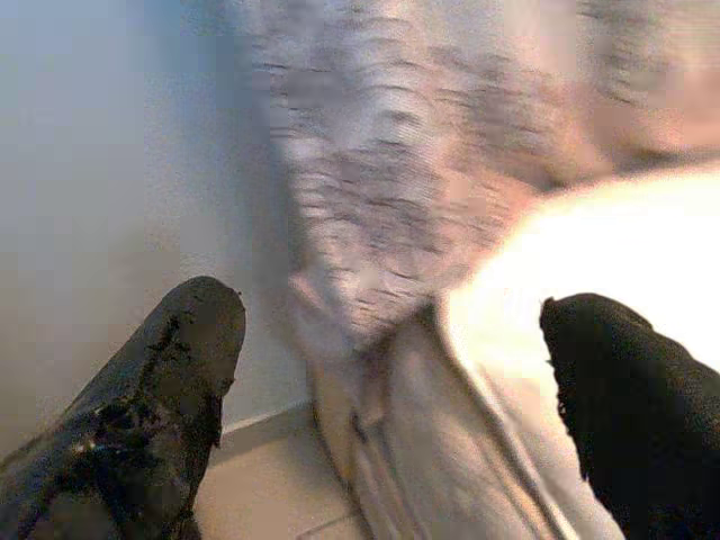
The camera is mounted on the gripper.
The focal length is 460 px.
Say the depth of the spot at (x=582, y=72). [centimetres] Round it. Leave out the unit. Answer: 38
Next, the distance between the spot at (x=183, y=308) and the spot at (x=442, y=214). [centimetres] Round it. Leave out the unit. Answer: 26
Find the distance between the spot at (x=299, y=174) and the camera. [centimetres] Round it. Leave out the unit. Answer: 31
Which is nearest the camera out of the spot at (x=442, y=214) and the spot at (x=146, y=62)? Answer: spot at (x=442, y=214)
How far from the camera would you say the spot at (x=183, y=308) is, in centimetres? Round it. Leave out the unit. Answer: 8
What's the depth to the spot at (x=639, y=423), in centimetres? Round it. Leave out the unit. Answer: 7
